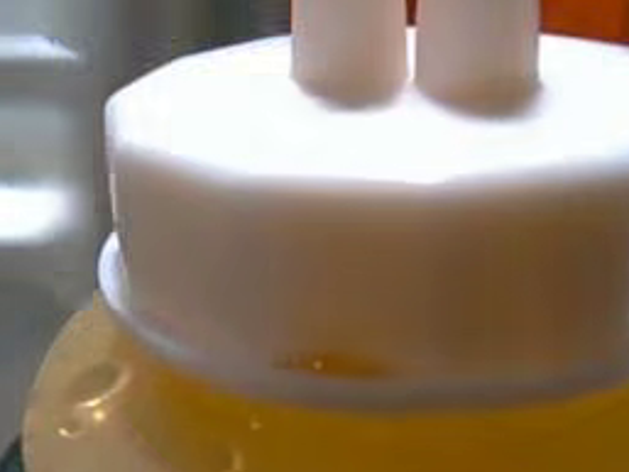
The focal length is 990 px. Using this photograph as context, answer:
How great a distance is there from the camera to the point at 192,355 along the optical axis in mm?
60

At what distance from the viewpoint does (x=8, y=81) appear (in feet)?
0.79

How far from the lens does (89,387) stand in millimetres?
65

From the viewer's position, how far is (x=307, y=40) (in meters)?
0.06

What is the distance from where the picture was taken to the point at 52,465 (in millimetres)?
62

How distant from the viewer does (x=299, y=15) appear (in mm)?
64
